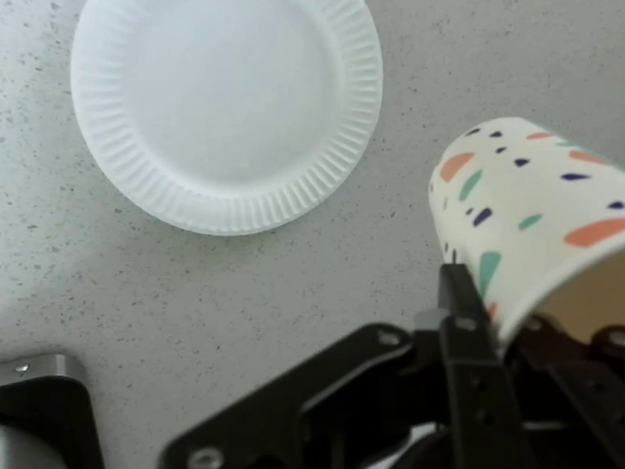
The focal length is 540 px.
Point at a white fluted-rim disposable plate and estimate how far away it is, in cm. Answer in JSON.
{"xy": [234, 77], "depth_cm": 40.0}
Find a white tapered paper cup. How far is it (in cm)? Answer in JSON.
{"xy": [539, 189], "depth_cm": 14.8}
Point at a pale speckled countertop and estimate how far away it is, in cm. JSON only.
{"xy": [301, 293], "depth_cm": 52.6}
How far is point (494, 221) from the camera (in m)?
0.15
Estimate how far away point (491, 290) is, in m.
0.14
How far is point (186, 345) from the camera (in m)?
0.49
